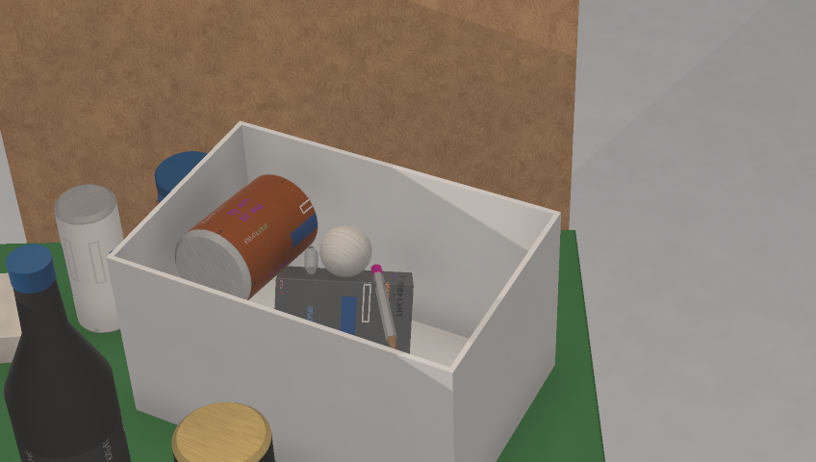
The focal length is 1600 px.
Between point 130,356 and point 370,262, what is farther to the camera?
point 370,262

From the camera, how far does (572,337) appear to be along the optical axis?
4.632 ft

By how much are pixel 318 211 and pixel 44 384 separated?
37.8 centimetres

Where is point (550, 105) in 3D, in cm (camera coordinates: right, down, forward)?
(14.4, -12.7, 161.9)

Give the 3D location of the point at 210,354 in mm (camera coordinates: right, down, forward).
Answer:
(-156, 98, 1264)

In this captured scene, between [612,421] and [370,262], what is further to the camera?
[612,421]

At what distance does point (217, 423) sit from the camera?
3.914 feet

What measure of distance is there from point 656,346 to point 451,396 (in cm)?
149.8

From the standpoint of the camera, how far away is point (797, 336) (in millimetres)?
2616

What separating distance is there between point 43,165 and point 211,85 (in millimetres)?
208

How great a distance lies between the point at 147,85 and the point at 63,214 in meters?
0.283

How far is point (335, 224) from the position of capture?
140.3 cm

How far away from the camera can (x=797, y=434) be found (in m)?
2.450

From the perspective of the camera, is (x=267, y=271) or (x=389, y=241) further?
(x=389, y=241)

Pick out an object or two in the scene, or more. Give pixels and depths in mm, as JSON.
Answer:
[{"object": "can", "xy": [248, 238], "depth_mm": 1279}, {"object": "plug", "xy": [311, 260], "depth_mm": 1322}]

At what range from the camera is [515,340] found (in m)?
1.259

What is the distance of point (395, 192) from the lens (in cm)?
134.5

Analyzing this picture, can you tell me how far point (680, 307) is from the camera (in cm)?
267.8
